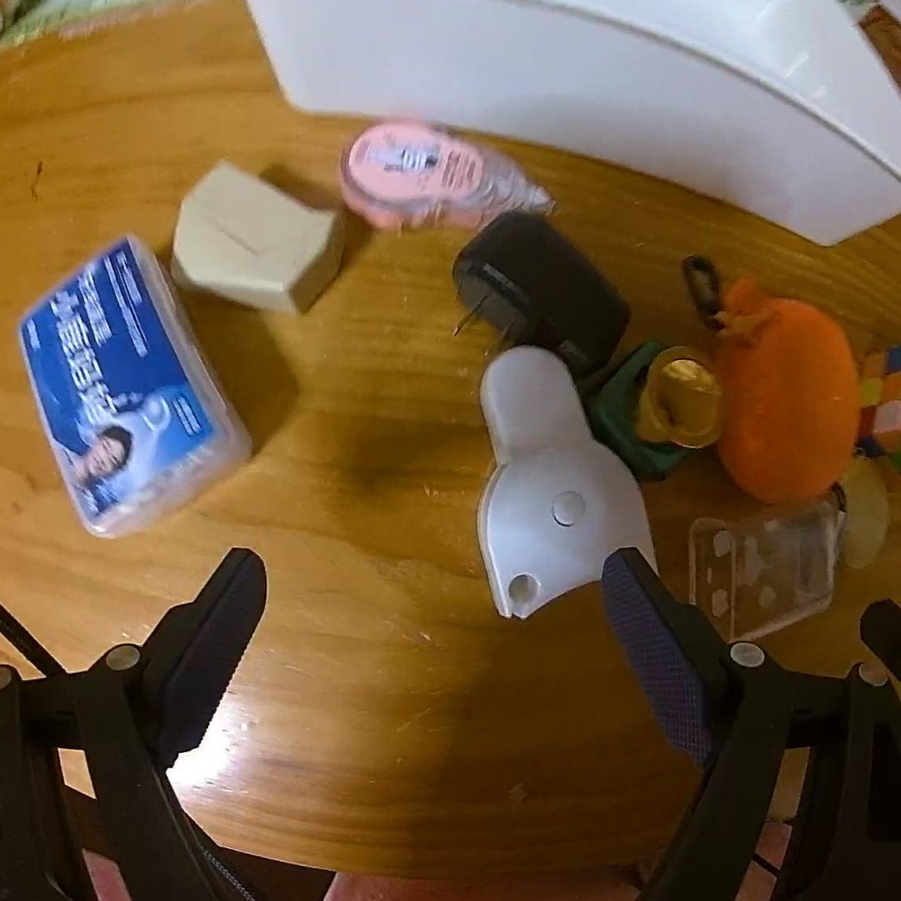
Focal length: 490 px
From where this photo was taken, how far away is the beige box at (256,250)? About 14.2 centimeters.
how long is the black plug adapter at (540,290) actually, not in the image About 5.8 centimeters.
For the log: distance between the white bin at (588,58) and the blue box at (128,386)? About 17.5 centimeters.
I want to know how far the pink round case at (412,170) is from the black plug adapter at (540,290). About 6.3 centimeters.
